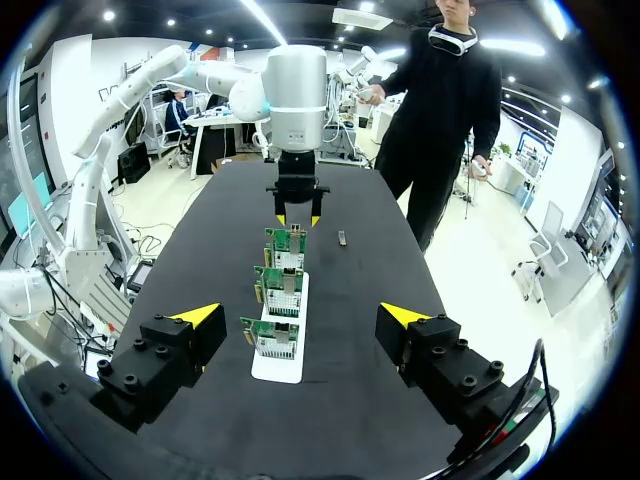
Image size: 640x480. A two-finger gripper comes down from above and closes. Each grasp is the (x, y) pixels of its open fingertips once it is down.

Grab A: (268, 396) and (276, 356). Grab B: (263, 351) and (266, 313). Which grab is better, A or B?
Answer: B

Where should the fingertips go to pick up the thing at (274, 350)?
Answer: [[239, 324], [306, 337]]

